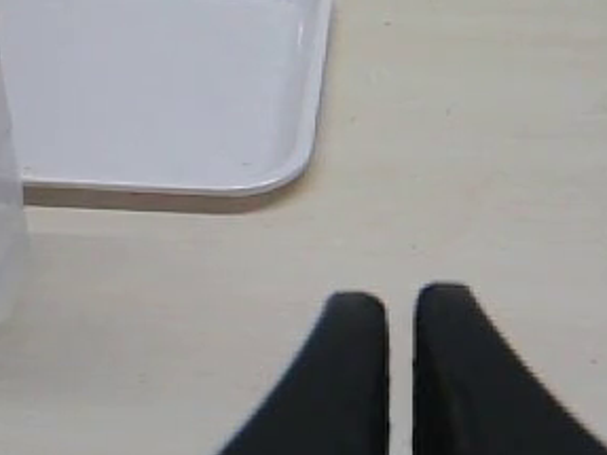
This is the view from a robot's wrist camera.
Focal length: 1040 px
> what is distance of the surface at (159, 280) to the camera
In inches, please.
16.3 inches
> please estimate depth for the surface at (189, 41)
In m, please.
0.549 meters
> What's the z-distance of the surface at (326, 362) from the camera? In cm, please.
9.7 centimeters
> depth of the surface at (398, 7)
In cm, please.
58.1 centimeters
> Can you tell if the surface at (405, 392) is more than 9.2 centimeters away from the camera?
yes
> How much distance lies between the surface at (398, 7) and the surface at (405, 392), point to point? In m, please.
0.483 meters
